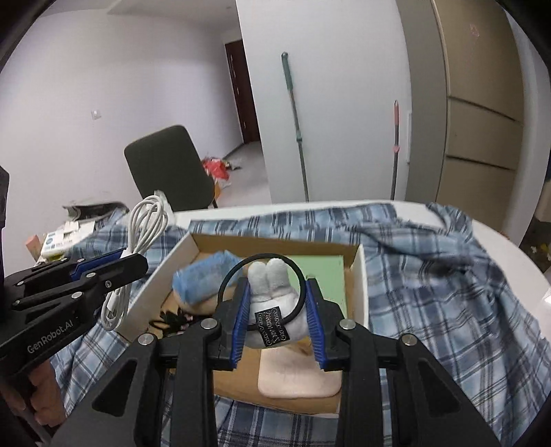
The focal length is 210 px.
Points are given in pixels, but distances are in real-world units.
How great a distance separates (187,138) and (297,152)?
2.183 ft

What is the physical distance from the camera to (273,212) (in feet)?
1.28

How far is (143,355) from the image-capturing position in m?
0.06

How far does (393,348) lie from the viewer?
2.57 inches

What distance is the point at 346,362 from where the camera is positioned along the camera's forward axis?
64 mm

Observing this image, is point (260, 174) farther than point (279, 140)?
Yes

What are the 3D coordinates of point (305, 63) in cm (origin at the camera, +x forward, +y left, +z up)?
(90.5, -17.5, 92.9)

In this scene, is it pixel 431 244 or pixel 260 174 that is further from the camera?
pixel 260 174

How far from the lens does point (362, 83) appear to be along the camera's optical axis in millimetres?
897

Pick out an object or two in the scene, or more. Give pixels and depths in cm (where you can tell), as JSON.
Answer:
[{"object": "cable", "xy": [145, 226]}, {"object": "white round table", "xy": [510, 254]}, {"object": "black hair tie", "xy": [266, 292]}, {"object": "blue plaid cloth", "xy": [430, 292], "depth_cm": 19.6}]

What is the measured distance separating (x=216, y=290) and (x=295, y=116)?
1152 mm

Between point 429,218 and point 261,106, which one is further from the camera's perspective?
point 261,106

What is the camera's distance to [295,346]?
0.559ft

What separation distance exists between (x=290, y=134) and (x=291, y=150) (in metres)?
0.10

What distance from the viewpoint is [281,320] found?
0.10m

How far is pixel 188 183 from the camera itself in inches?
39.67

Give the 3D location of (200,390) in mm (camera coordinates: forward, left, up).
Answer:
(45, 21, -46)

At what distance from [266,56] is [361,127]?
69.8cm
